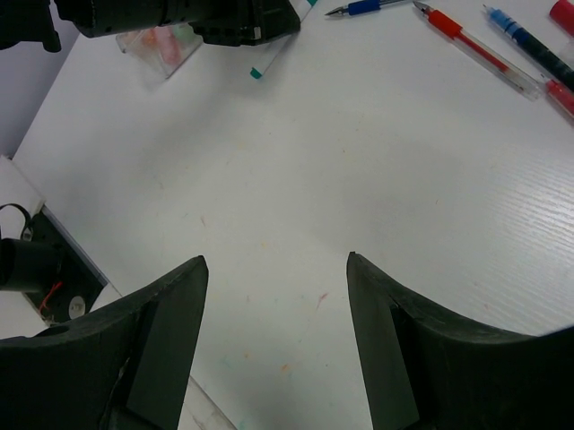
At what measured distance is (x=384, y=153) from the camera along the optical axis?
0.290 m

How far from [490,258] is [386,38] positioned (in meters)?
0.207

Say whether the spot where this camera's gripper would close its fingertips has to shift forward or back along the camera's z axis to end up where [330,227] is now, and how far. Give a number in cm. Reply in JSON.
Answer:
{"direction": "forward", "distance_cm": 14.9}

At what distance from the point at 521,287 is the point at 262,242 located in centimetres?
20.2

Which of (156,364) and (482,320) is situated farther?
(482,320)

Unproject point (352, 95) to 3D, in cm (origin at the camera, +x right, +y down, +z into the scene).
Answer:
(5.6, -10.9, 31.6)

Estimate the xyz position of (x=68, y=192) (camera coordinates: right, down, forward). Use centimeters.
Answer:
(-30.6, -3.5, 48.7)

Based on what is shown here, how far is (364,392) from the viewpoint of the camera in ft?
0.841

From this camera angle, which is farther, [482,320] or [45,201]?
[45,201]

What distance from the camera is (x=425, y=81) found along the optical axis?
28.7cm

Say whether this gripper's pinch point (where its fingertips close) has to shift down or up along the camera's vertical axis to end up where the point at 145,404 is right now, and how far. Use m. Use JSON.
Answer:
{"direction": "down", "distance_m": 0.027}

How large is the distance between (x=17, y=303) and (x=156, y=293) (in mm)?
529

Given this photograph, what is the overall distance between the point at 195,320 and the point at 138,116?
397 mm

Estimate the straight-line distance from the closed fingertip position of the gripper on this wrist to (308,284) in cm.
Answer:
15.2

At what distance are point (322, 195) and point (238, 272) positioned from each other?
0.106 meters

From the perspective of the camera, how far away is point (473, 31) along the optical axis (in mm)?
278

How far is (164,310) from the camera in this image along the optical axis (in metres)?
0.099

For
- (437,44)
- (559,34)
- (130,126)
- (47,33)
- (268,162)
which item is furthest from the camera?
(130,126)

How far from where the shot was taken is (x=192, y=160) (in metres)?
0.390

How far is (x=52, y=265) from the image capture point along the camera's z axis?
0.434 metres

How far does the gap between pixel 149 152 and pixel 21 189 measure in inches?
10.67

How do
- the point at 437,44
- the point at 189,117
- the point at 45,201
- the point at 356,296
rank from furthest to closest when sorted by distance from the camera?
the point at 45,201, the point at 189,117, the point at 437,44, the point at 356,296

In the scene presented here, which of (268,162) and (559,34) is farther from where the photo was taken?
(268,162)

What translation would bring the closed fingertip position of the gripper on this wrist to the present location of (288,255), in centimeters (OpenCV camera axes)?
(0.5, 1.4, 16.1)

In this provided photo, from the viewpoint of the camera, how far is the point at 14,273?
395 mm

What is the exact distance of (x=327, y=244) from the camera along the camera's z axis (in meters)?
0.295

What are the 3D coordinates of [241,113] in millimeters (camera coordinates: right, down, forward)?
(-50, -110, 373)
